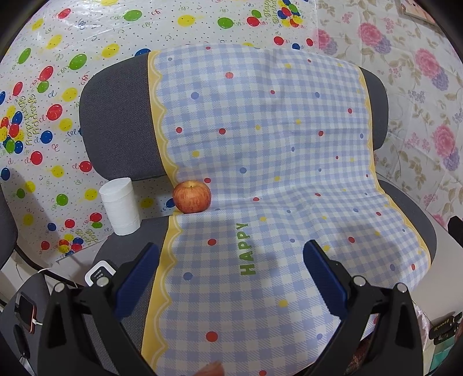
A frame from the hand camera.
Q1. Width across the apple, please. (in cm) Roughly is fine. Tell me briefly.
A1. Maybe 8 cm.

Q2. what depth is the checked cloth at
(in cm) Roughly is fine. Tell me briefly.
A2. It's roughly 38 cm from the lens.

Q3. Distance between the white roll seen at x=120, y=210 and the apple seen at x=192, y=197 please
(in cm) Roughly is fine. Tell me briefly.
A3. Looks like 15 cm.

Q4. Report the depth value at the apple. (in cm) Roughly is fine. Tell me briefly.
A4. Approximately 35 cm.

